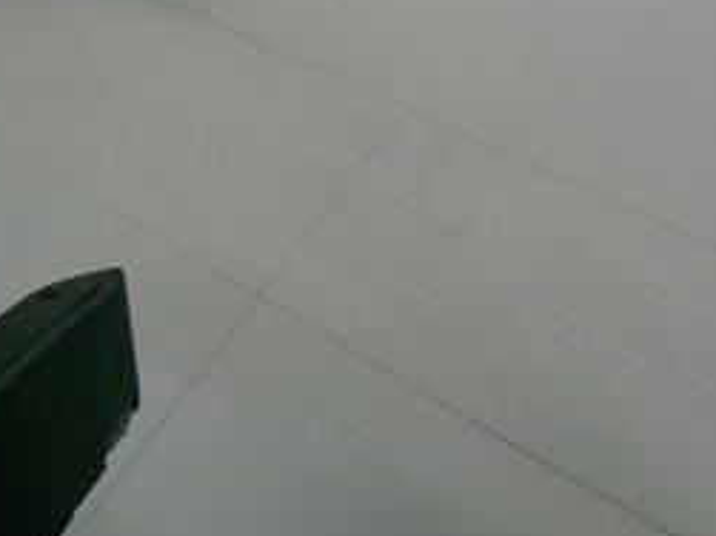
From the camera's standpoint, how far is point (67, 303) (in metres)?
0.082

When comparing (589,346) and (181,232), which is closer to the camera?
(589,346)

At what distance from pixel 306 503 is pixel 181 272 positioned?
84 mm

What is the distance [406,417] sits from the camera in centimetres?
18.1

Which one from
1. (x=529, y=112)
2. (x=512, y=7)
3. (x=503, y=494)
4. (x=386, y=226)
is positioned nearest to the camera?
(x=503, y=494)

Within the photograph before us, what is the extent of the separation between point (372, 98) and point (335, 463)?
136 millimetres

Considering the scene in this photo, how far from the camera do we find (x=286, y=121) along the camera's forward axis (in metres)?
0.234

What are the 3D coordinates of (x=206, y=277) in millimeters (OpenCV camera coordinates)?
(-49, 3, 205)

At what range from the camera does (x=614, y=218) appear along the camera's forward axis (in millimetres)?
209

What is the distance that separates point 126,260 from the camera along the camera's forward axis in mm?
208

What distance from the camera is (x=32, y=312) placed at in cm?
8.0

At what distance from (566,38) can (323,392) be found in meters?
0.175

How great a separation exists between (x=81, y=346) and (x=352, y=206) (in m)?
0.143

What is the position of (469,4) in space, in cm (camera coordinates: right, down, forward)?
(4.8, -11.3, 26.1)

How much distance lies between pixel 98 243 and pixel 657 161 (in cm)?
19.9

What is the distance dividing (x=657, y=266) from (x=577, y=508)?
8.3cm

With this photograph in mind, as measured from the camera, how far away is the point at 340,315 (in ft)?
0.646

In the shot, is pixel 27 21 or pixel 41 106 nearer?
pixel 41 106

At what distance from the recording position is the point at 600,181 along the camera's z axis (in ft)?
0.711

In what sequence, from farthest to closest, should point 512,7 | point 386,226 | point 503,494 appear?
point 512,7 > point 386,226 > point 503,494

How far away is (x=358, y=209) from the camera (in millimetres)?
215

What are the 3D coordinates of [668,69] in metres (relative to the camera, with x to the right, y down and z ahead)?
(0.124, -0.079, 0.240)
